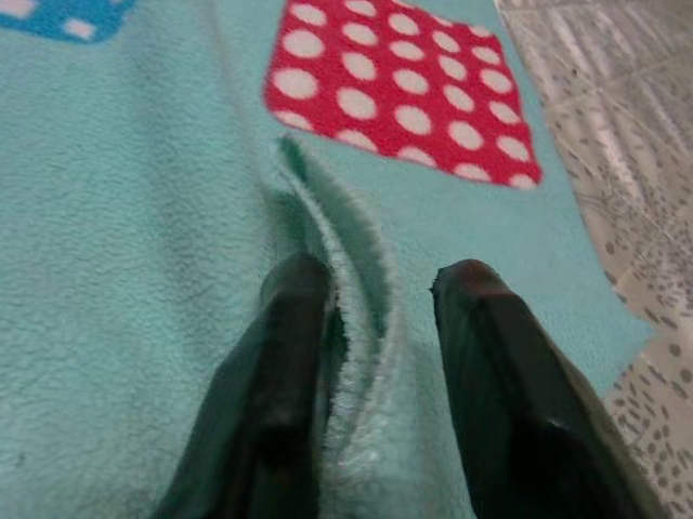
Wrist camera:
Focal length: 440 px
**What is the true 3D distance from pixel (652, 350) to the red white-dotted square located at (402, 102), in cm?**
13.0 centimeters.

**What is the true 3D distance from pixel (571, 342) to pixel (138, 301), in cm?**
13.7 centimeters.

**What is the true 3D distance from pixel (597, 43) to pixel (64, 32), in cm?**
35.1 centimeters.

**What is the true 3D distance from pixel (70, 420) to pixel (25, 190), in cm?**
5.5 centimeters.

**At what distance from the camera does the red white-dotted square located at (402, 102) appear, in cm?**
17.6 centimeters.

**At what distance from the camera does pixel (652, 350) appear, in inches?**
6.2 inches.

